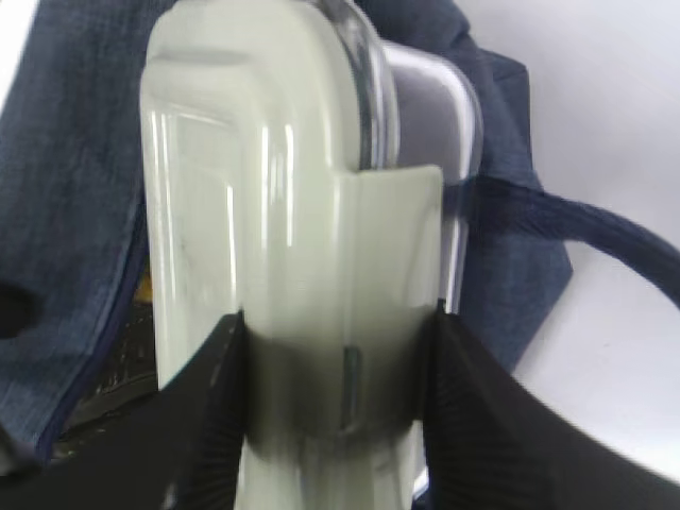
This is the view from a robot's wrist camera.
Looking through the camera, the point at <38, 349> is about 18.6 cm away.
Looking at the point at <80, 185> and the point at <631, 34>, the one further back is the point at <631, 34>.
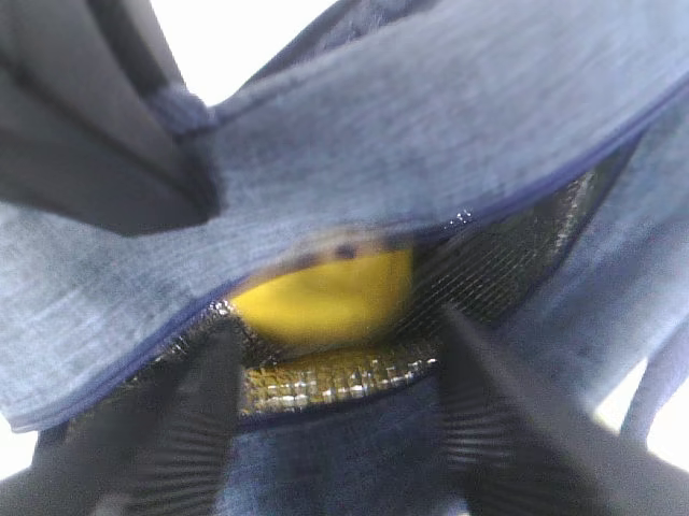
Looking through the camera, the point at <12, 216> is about 10.8 cm away.
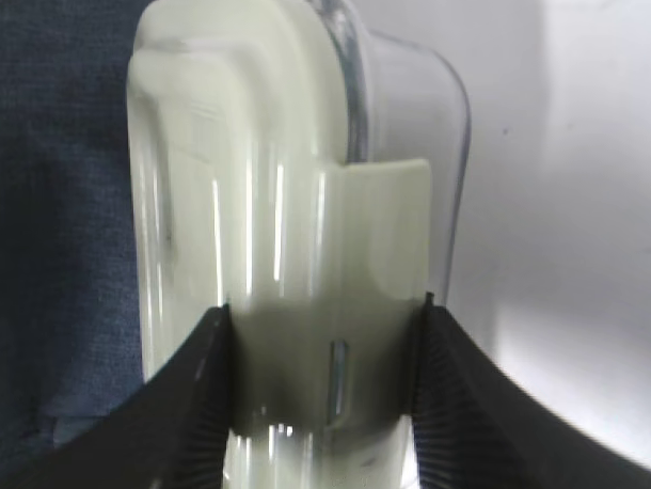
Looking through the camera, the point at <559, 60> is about 11.3 cm away.
